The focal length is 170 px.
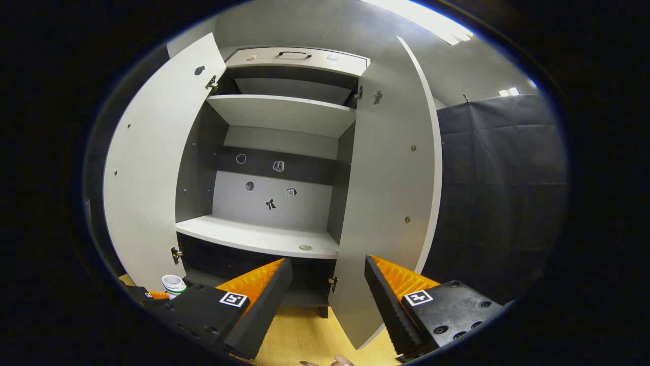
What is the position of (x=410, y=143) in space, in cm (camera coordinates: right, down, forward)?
(11.0, -6.4, 18.5)

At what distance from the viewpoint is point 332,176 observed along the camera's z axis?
2.132ft

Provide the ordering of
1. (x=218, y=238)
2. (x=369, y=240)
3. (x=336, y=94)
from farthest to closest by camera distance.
(x=336, y=94)
(x=218, y=238)
(x=369, y=240)

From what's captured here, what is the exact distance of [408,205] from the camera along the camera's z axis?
177 millimetres

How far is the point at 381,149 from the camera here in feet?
0.857

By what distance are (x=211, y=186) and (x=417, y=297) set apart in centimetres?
69.4

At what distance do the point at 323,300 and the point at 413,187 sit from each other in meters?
0.513

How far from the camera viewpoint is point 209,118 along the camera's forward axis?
15.71 inches

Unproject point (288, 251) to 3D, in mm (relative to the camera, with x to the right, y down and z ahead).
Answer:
(-94, 182, 367)

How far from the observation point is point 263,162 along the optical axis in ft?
1.969

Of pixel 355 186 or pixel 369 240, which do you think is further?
pixel 355 186

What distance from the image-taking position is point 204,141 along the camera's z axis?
418mm

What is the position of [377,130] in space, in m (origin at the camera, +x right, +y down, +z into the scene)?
(0.097, -0.122, 0.281)

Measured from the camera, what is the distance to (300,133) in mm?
632

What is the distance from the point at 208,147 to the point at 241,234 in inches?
14.31

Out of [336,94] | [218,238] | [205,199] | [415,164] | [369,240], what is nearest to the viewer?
[415,164]

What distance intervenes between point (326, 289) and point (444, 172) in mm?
996

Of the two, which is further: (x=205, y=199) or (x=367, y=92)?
(x=205, y=199)

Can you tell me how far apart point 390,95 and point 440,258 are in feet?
3.357

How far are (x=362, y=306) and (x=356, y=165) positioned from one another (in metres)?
0.337

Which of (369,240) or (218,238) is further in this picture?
(218,238)

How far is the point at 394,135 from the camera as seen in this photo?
0.223 m

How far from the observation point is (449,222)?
749 millimetres
